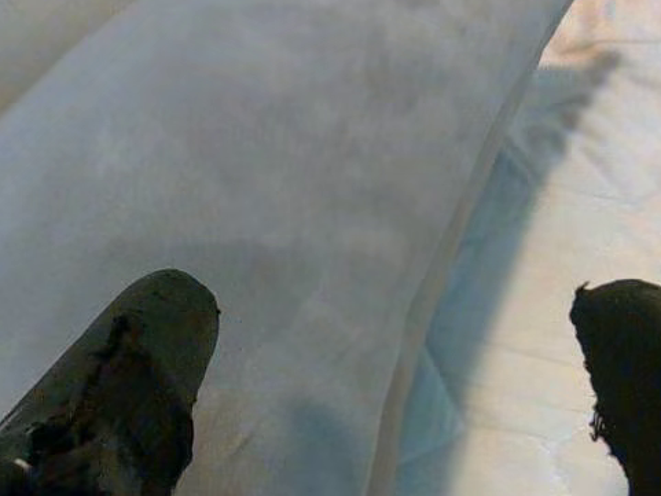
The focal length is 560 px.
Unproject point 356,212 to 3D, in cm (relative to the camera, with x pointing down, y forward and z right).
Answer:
(-1.2, 19.0, 0.9)

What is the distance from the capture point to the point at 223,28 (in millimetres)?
217

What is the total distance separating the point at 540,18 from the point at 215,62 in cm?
16.3

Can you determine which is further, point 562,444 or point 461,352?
point 461,352

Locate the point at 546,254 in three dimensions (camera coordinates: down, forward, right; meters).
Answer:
(0.003, 0.274, 0.107)

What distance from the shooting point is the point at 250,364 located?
0.497 feet

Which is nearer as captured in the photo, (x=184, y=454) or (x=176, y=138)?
(x=184, y=454)

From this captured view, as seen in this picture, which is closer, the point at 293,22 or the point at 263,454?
the point at 263,454

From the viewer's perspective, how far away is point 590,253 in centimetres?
26.5

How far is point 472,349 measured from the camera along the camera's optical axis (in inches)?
10.03

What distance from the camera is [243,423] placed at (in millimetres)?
141

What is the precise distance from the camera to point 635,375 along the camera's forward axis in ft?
0.269

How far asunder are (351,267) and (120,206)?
7.3 centimetres

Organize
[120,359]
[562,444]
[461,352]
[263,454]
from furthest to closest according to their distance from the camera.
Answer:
[461,352], [562,444], [263,454], [120,359]

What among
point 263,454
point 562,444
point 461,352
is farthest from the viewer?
point 461,352

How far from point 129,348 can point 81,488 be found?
19 millimetres

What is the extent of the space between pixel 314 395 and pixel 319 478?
2.2 cm

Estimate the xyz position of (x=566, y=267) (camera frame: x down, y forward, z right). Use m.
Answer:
(0.009, 0.265, 0.114)

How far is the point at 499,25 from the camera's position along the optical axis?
0.250 m

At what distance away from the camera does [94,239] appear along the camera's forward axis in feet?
0.535

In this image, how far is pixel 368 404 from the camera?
0.540 ft

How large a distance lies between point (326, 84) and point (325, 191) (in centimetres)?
4.6

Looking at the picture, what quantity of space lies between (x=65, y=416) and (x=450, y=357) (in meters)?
0.213
